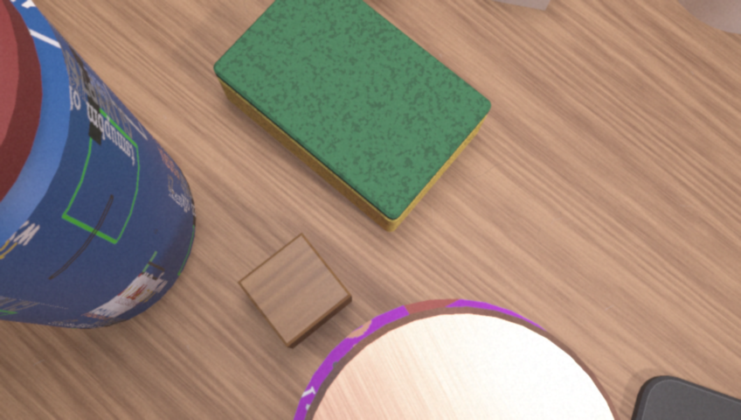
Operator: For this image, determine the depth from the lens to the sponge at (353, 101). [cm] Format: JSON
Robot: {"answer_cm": 26.8}
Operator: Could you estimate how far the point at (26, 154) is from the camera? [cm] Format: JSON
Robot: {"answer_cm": 14.8}
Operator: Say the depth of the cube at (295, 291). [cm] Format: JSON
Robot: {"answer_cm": 25.6}
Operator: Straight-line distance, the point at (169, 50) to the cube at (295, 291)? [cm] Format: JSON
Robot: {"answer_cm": 12.3}
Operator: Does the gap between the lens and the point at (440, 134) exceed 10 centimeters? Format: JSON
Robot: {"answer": true}
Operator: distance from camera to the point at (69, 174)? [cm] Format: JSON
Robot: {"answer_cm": 16.2}
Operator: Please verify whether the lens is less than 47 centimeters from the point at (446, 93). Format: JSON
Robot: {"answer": true}
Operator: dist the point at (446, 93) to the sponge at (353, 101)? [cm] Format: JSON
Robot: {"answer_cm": 3.5}
